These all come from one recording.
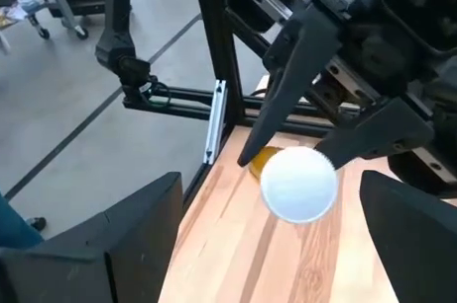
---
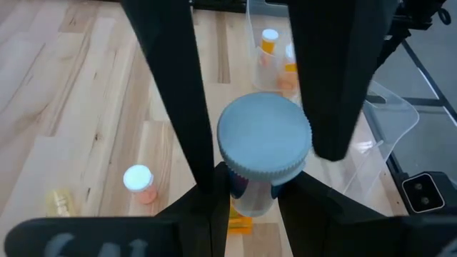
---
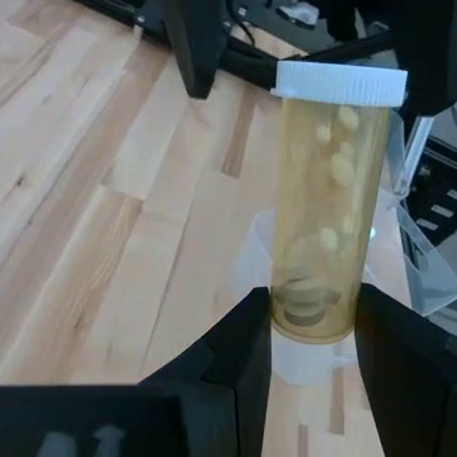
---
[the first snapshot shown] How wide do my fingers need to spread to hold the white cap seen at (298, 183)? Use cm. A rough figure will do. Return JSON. {"value_cm": 3}
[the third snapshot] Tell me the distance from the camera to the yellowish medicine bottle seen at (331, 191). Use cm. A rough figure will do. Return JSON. {"value_cm": 9}
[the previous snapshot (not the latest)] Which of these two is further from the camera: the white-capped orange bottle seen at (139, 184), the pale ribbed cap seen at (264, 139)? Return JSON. {"value": "white-capped orange bottle"}
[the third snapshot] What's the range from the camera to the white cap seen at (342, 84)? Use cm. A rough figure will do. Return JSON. {"value_cm": 8}
